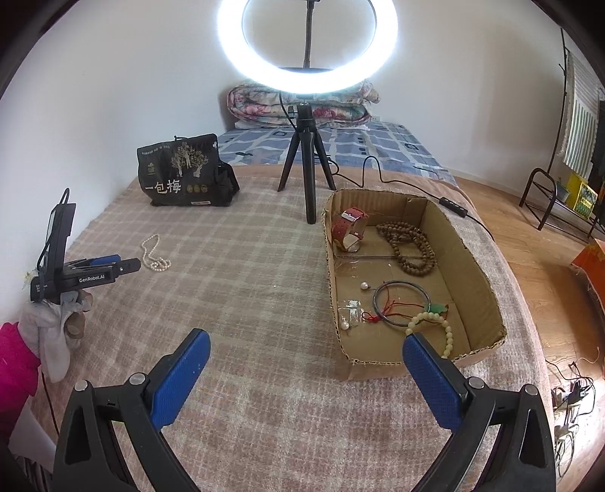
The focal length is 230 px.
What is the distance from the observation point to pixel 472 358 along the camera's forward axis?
155mm

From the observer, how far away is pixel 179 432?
0.15 m

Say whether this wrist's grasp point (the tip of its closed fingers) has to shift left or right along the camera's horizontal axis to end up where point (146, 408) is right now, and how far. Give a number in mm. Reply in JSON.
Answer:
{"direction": "left", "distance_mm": 53}

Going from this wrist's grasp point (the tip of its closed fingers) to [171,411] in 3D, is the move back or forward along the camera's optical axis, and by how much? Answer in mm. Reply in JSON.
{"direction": "back", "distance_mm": 67}

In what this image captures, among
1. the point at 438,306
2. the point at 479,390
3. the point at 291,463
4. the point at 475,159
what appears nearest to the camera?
the point at 479,390

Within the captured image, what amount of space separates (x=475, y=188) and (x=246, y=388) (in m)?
1.85

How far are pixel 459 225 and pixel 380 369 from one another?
14.46 inches

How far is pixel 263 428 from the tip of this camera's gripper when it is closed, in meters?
0.12

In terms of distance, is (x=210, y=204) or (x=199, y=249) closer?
(x=199, y=249)

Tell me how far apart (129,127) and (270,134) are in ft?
2.01

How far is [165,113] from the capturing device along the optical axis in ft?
2.03

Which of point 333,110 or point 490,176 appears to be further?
point 490,176

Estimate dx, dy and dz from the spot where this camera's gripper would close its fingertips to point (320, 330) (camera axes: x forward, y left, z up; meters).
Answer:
(0.111, -0.016, -0.035)

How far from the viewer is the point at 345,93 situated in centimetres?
86.2

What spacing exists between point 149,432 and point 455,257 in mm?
330

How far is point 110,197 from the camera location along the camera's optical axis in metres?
0.50

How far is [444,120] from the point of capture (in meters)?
1.18

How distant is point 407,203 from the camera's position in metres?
0.34

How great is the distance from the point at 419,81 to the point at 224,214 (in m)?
1.57

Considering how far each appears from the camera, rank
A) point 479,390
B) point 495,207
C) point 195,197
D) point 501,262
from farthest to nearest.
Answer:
point 495,207, point 195,197, point 501,262, point 479,390

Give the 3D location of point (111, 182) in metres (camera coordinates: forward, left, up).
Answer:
(0.483, 0.574, 0.239)

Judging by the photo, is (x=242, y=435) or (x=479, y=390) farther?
(x=242, y=435)

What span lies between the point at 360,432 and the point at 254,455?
95mm

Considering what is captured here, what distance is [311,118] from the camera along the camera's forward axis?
33.0 centimetres

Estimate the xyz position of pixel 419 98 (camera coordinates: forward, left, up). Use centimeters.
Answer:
(113.6, -78.1, 110.7)

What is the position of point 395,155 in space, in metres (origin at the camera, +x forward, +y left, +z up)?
(0.727, -0.327, 0.386)

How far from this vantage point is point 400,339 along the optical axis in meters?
0.22
